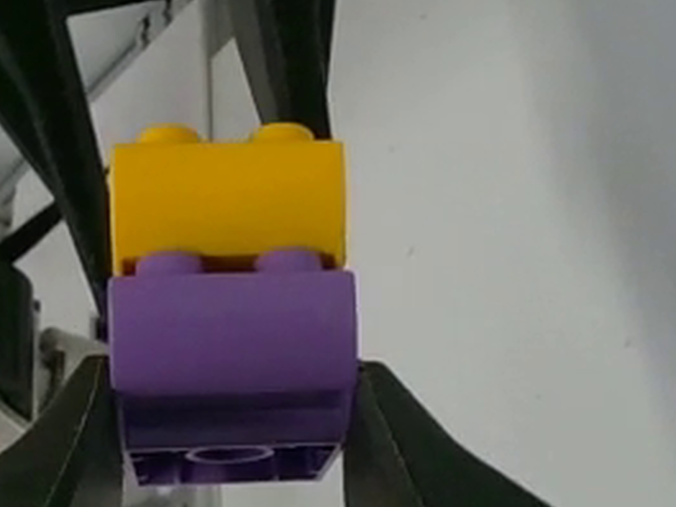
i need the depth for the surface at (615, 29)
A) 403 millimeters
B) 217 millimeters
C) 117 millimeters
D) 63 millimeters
A)
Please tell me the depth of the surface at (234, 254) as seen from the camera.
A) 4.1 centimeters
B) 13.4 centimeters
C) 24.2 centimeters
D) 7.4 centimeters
B)
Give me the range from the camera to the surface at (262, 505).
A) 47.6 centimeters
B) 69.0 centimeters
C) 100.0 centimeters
A)
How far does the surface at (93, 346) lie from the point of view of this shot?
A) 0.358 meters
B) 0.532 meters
B)
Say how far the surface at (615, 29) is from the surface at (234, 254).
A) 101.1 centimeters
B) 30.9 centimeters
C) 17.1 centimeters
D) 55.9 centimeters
B)
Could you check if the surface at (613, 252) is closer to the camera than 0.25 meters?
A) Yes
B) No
B)
